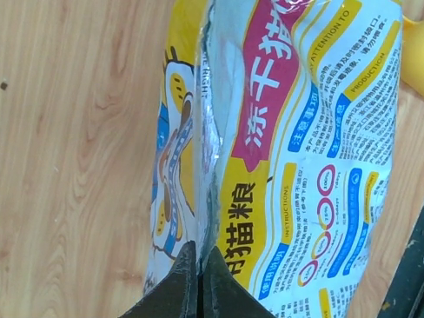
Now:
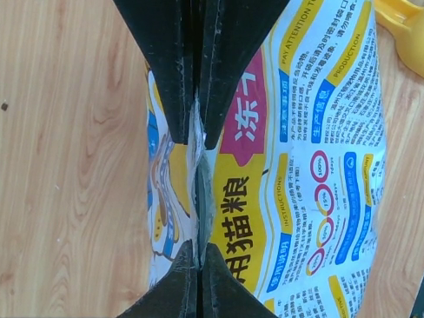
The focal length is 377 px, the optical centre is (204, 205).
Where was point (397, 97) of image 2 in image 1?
hidden
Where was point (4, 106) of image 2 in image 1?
[4, 85]
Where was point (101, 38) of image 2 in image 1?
[106, 24]
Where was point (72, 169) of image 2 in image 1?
[72, 152]
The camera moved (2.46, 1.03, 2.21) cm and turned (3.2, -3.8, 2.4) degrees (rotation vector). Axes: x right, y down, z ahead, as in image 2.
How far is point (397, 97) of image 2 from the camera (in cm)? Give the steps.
Same point in image 1: hidden, so can't triangulate
Depth by eye: about 34.9 cm
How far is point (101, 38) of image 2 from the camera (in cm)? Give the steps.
Same point in image 1: (106, 24)
Lens distortion: small
With the camera's turn undone = (106, 24) rotated by (-3.2, 3.8, -2.4) degrees = (128, 55)
Disparity in x = 128 - 101 = 27 px
Pixels from centre = 128 - 204 = -76 px
Depth = (focal length * move right - pixels from centre * move ahead) / disparity = (377 * 2.46 - (-76) * 2.21) / 27 = (927.42 - (-167.96)) / 27 = 1095.38 / 27 = 40.6 cm
